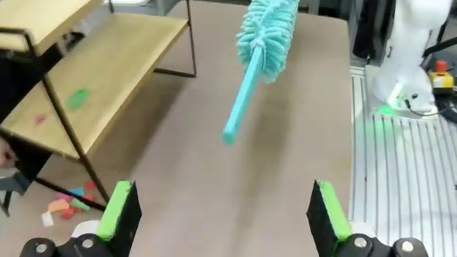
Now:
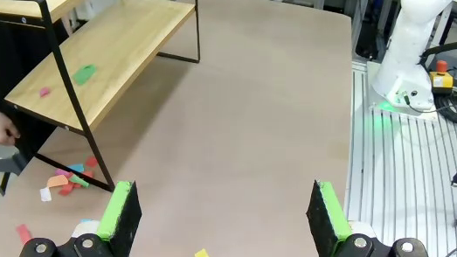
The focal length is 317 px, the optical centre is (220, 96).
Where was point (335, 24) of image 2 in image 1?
[331, 30]
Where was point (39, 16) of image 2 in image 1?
[26, 49]
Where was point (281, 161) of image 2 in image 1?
[283, 176]
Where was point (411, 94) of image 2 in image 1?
[411, 98]
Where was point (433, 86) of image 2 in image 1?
[434, 88]
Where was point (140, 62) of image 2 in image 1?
[134, 84]
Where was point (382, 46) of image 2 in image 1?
[379, 46]
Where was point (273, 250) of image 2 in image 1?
out of view
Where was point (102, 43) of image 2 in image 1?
[95, 64]
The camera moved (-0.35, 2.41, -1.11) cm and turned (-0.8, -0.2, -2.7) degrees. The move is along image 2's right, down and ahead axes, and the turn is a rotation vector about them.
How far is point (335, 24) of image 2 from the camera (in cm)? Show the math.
In image 1: (331, 30)
Lens distortion: too large to triangulate
Depth ≈ 95.6 cm
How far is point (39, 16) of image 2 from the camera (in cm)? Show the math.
In image 1: (26, 49)
Lens distortion: too large to triangulate
Depth ≈ 29.6 cm
